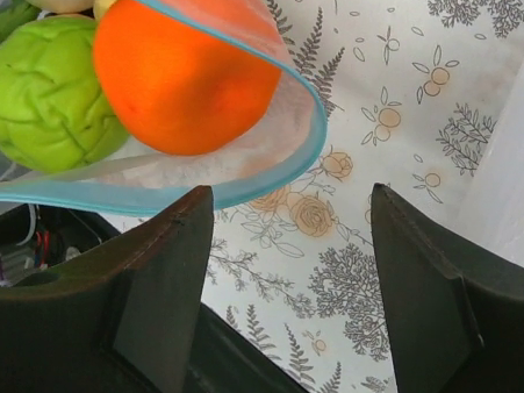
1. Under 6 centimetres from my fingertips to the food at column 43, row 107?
nope
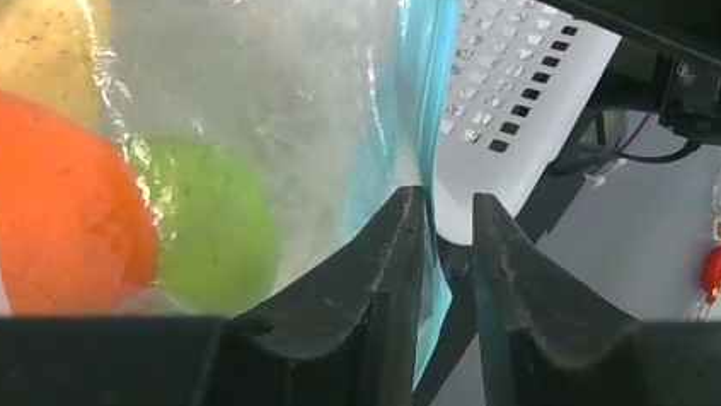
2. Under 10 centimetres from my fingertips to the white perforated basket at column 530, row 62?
nope
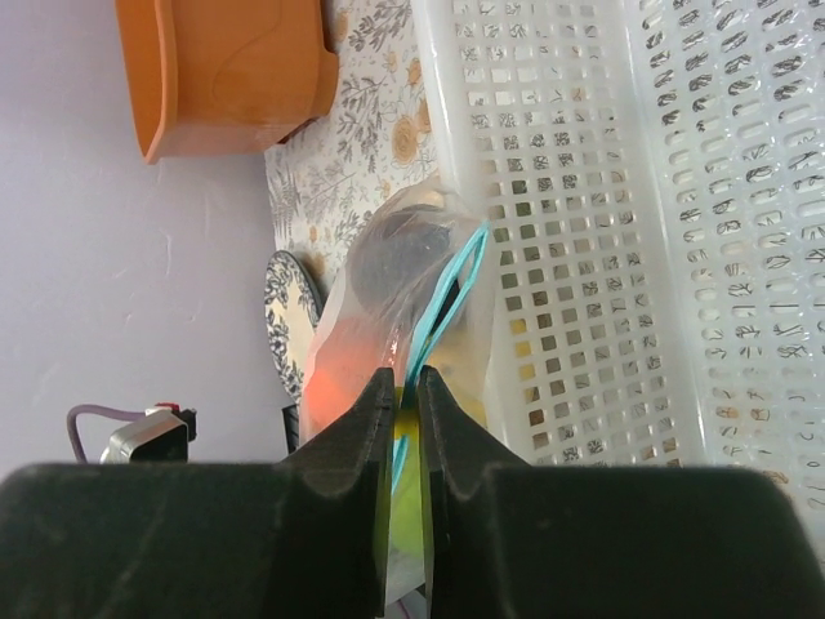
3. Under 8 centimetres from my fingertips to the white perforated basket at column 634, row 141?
nope
